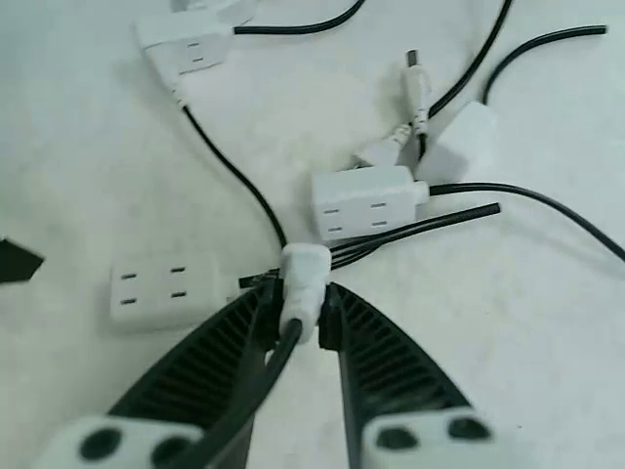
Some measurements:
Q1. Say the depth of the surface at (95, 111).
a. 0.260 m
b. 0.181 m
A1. a

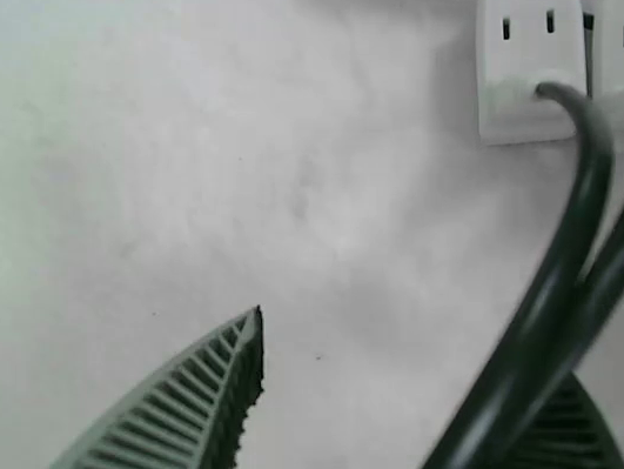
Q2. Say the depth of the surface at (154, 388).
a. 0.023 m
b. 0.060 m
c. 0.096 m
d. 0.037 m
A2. c

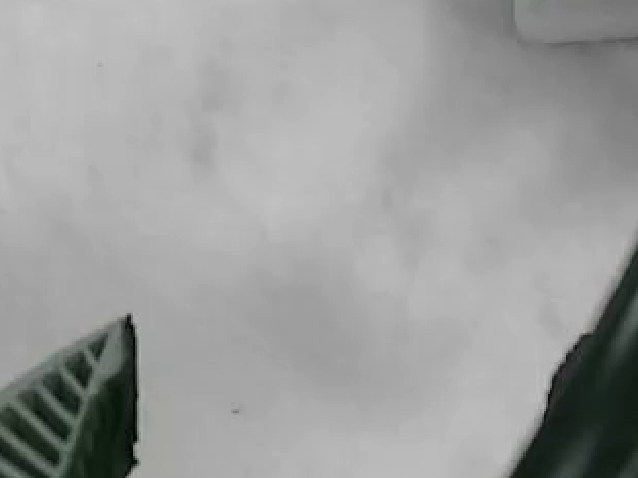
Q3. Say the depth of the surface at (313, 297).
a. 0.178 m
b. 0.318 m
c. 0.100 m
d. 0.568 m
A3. a

